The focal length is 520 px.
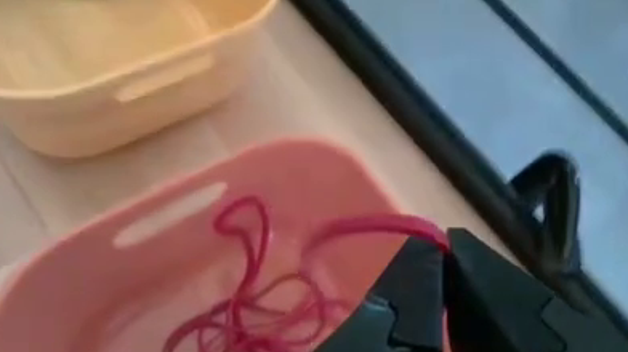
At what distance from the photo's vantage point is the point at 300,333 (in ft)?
0.851

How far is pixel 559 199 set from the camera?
29.7 cm

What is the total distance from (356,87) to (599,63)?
1684 mm

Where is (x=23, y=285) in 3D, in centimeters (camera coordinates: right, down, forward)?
(-9.3, 3.5, 18.3)

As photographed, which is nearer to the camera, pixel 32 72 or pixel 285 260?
pixel 285 260

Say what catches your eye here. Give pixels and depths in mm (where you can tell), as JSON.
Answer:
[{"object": "orange basket", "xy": [69, 288], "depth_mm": 207}, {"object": "red band", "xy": [354, 229]}]

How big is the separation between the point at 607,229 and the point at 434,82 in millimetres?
650

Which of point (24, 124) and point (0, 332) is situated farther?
point (24, 124)

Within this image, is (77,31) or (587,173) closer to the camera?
(77,31)

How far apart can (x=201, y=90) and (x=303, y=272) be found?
0.107 m

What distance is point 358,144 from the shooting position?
32.1cm

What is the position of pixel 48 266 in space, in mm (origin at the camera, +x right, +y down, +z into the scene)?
(-88, 30, 189)

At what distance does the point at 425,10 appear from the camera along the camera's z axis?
1.620m

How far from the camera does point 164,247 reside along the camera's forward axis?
23.3cm

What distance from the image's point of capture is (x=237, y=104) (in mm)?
317

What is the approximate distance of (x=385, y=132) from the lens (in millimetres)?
329

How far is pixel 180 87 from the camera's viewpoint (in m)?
0.259

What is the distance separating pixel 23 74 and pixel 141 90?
9.7 centimetres
